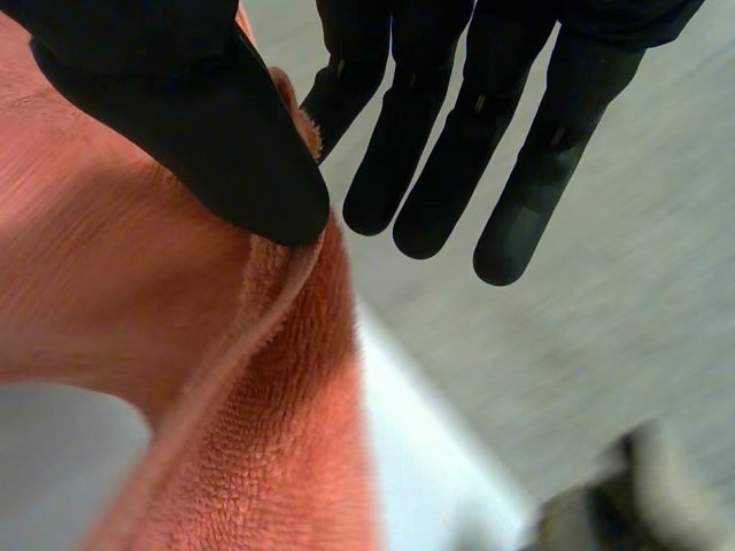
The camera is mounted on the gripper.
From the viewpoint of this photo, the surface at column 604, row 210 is 542 mm away.
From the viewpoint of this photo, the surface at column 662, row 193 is 523 mm away.
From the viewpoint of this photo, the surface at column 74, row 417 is 219 mm away.
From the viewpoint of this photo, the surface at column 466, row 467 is 542 mm away.
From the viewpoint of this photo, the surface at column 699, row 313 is 522 mm away.
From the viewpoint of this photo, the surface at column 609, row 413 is 559 mm away.
